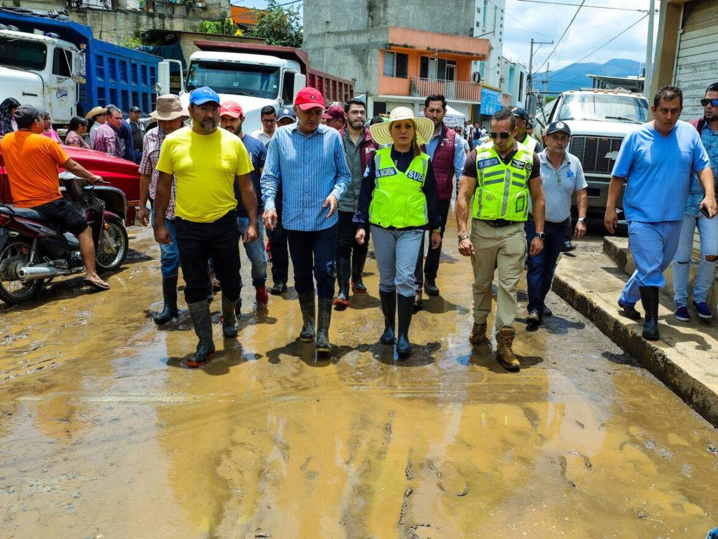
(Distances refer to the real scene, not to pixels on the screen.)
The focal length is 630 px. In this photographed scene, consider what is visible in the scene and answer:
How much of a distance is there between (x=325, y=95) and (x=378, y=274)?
1177cm

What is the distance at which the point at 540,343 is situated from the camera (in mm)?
5332

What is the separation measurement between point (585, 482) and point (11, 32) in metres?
12.1

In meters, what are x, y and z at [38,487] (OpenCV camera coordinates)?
(-1.53, 1.04, 3.01)

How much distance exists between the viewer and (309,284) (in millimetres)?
5055

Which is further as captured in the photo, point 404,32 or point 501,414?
point 404,32

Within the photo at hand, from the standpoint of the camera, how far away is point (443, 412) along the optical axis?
3.92m

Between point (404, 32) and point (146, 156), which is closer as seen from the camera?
point (146, 156)

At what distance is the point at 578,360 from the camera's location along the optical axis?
4.97 meters

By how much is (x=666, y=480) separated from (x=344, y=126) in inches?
204

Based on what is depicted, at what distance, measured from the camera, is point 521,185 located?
15.4 ft

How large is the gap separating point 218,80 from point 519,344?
10.8m

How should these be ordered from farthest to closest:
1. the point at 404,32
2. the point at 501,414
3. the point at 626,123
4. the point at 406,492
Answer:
the point at 404,32
the point at 626,123
the point at 501,414
the point at 406,492

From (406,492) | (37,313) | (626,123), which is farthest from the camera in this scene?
(626,123)

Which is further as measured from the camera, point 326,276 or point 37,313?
point 37,313

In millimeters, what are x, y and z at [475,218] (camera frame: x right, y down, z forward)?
(897, -393, 4820)

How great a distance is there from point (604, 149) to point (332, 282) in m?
7.68

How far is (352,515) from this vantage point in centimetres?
285

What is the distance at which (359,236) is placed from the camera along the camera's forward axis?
502 centimetres

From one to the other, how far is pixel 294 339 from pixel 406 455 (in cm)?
208

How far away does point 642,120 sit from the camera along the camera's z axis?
11891 mm

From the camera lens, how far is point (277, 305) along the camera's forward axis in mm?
6230

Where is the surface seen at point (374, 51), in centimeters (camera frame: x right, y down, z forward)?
(92, -1332, 3847)
